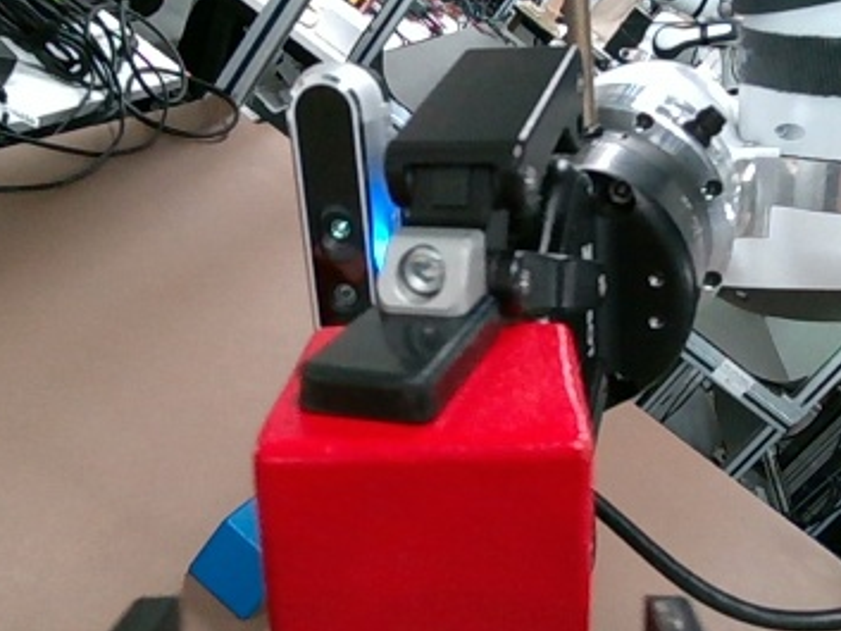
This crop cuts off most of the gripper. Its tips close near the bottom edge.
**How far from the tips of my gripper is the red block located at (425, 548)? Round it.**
0.02 m from the fingertips.

